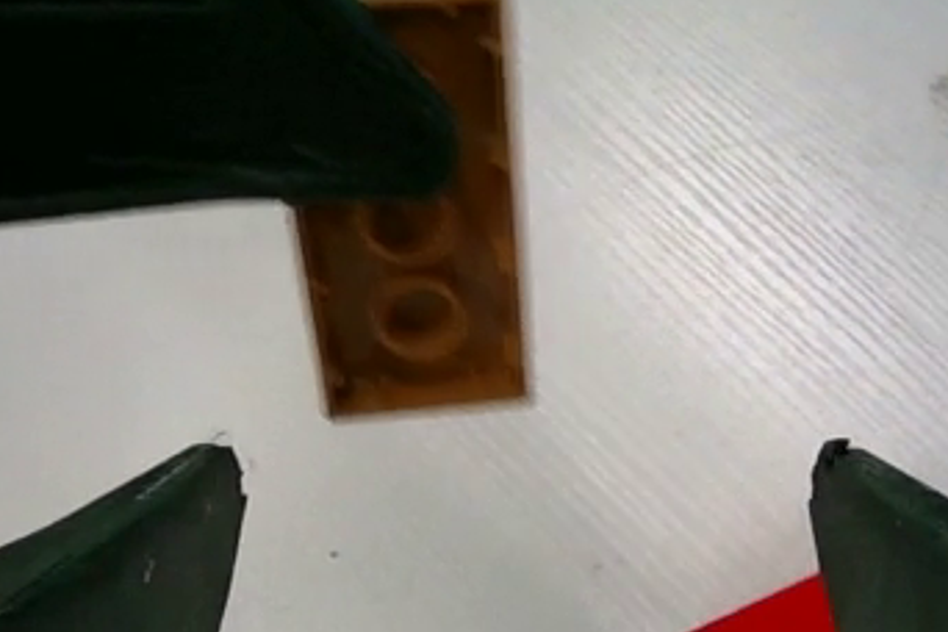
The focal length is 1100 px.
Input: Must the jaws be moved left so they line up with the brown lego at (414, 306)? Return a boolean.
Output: true
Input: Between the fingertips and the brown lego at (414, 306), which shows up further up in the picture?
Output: In the picture, the brown lego at (414, 306) appears further up.
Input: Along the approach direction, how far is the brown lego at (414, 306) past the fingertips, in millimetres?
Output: Roughly 22 millimetres ahead of the tips.
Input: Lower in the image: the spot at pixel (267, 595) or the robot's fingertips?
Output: The spot at pixel (267, 595) is lower in the image.
